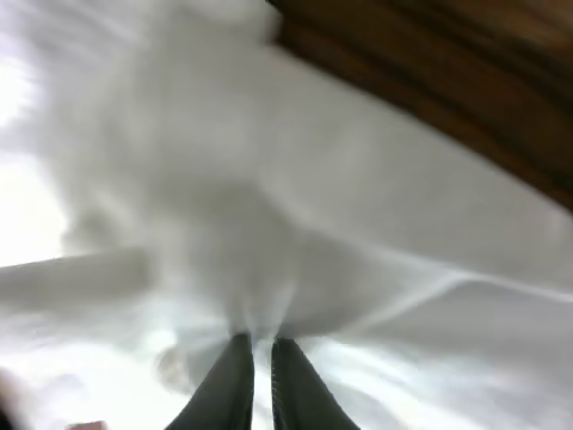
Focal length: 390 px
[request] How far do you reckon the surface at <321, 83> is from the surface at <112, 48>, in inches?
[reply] 2.3 inches.
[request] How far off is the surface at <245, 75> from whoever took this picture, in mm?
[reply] 96 millimeters.
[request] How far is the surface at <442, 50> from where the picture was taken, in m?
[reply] 0.083 meters.
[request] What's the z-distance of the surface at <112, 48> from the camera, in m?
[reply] 0.103 meters.
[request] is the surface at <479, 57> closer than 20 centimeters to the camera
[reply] Yep.
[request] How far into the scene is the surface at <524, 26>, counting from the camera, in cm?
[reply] 7.7 centimeters.
